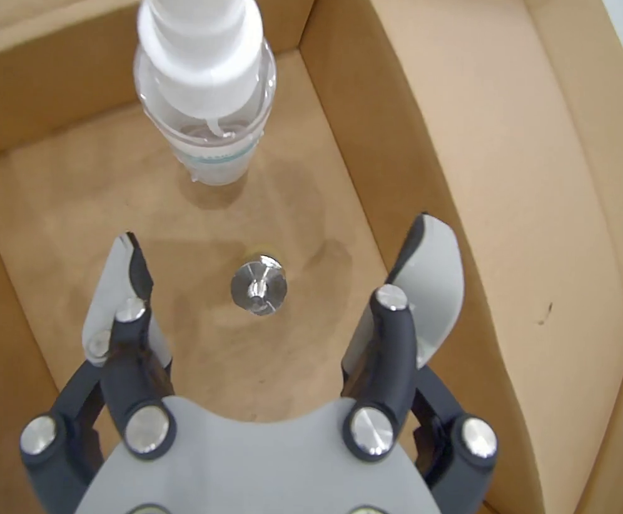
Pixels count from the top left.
depth of the point at (176, 92)
Measure in cm.
6.2 cm
depth of the point at (170, 189)
Measure in cm.
16.1 cm
depth of the point at (363, 309)
Measure in cm.
19.9 cm
depth of the point at (180, 271)
Measure in cm.
16.7 cm
depth of the point at (286, 107)
Measure in cm.
17.4 cm
